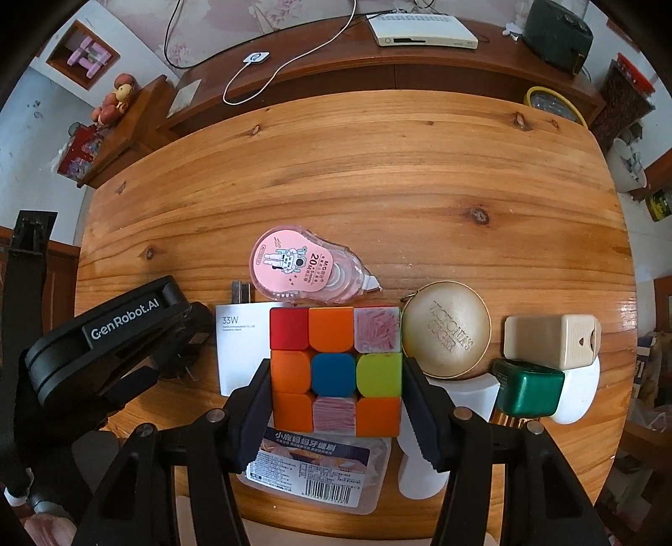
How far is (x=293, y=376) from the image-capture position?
3.91 inches

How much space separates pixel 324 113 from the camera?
0.557ft

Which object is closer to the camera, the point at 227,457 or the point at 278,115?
the point at 227,457

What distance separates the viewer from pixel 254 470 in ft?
0.395

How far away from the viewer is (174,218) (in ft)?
0.614

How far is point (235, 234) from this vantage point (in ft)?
0.566

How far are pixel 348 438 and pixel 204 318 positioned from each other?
11.8 centimetres

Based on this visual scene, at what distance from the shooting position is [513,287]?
13.6 centimetres

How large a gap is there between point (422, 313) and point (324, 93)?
84.5cm

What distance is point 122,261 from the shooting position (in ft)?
0.652

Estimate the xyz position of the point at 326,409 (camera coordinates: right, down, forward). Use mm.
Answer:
(-5, 45, 97)

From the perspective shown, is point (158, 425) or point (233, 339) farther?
point (158, 425)

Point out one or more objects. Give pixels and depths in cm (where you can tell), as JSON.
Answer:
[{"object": "green block", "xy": [526, 388], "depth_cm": 9.6}, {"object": "scrambled puzzle cube", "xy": [331, 331], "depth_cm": 9.8}, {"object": "beige block", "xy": [550, 340], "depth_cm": 8.6}, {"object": "wooden table", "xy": [378, 167], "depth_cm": 15.8}, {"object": "gold round case", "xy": [444, 328], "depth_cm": 12.6}, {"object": "clear floss box", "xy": [311, 470]}]

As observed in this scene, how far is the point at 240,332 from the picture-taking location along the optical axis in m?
0.135

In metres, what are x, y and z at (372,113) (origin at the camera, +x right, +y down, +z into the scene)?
(0.025, -0.141, 0.163)

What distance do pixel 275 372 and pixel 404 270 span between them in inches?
3.67

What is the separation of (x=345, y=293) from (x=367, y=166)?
90mm

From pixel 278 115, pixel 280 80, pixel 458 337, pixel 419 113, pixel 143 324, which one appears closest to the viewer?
pixel 143 324
